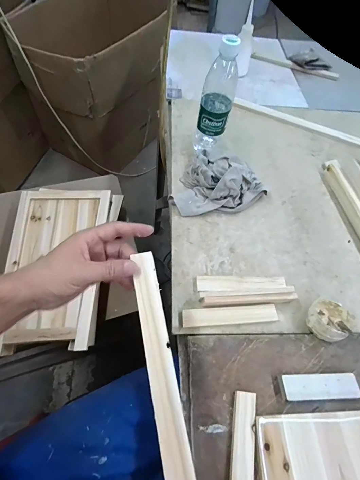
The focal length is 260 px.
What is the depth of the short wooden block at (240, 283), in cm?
45.8
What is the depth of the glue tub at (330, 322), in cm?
43.5
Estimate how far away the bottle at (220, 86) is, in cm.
52.2
